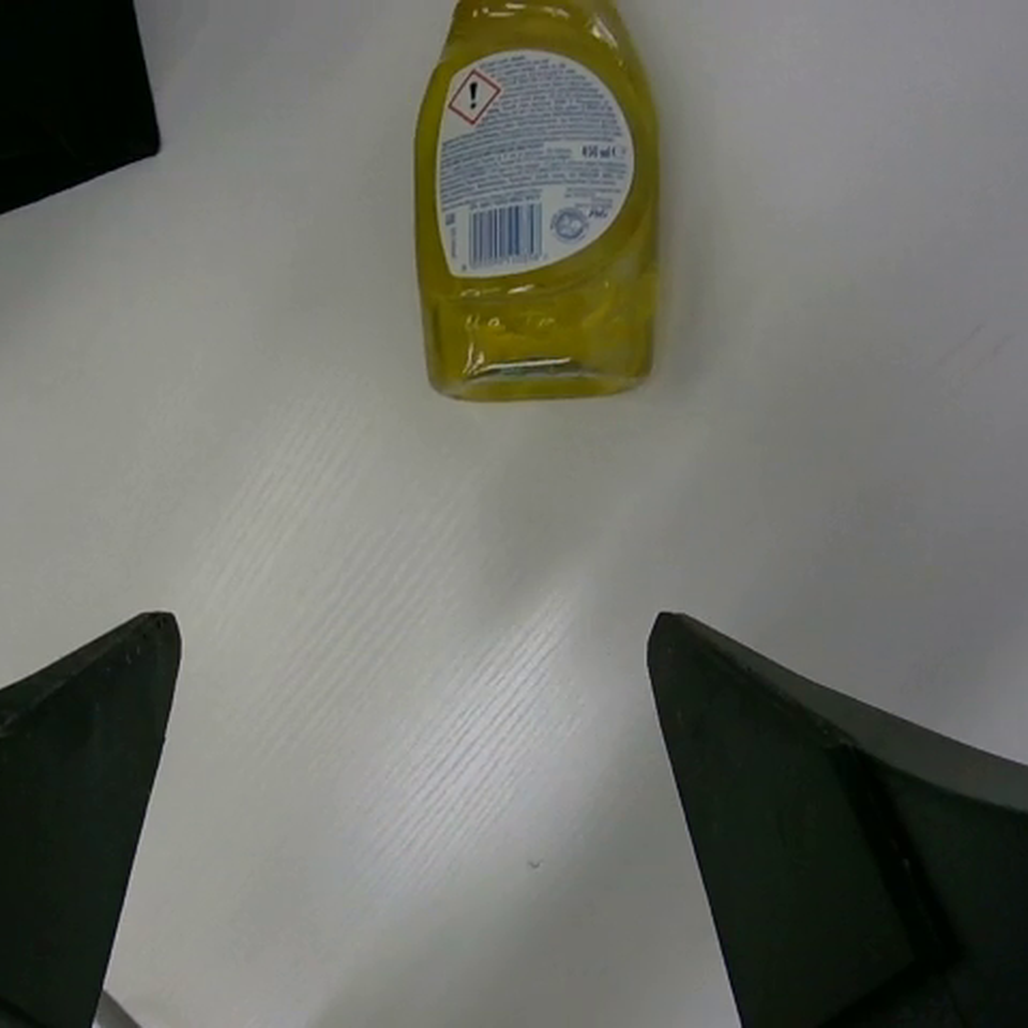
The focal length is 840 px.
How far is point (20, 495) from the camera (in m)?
0.409
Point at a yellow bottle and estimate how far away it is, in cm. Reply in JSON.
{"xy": [536, 129], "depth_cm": 30.2}
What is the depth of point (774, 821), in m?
0.098
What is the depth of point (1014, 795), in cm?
6.9
